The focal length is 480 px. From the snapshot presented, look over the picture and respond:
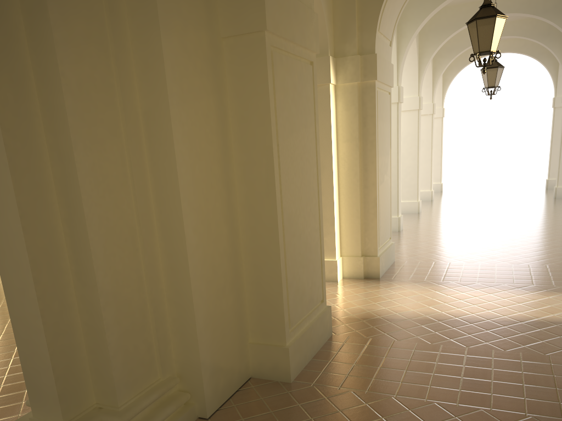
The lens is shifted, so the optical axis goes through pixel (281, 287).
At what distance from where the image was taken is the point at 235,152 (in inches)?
193

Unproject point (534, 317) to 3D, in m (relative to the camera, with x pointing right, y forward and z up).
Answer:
(3.58, 6.79, -0.42)

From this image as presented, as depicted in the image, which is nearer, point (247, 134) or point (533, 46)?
point (247, 134)

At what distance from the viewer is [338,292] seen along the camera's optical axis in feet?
28.1

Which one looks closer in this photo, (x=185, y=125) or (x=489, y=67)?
(x=185, y=125)

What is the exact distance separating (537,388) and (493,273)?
461 centimetres

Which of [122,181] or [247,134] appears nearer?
[122,181]

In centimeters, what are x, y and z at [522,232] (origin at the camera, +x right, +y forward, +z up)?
(643, 1279, 146)

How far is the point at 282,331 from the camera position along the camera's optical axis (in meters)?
5.27

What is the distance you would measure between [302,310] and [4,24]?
3848 millimetres

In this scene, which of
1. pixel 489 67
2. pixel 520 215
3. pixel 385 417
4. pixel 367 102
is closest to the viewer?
pixel 385 417

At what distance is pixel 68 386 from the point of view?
3.89 meters

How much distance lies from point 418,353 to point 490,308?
6.76 feet

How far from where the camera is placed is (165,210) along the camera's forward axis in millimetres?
4241

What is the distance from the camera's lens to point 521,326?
6.50 metres

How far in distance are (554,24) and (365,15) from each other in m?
9.92

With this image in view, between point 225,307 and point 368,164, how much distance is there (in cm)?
509

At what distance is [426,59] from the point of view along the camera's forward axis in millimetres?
16045

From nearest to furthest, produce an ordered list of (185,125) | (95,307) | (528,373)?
(95,307)
(185,125)
(528,373)

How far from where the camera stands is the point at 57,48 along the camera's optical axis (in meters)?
3.33

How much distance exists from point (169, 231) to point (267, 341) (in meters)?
1.77

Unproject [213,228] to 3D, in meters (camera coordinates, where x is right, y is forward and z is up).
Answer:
(-0.65, 4.64, 0.56)

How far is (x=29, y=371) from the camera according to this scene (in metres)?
3.85
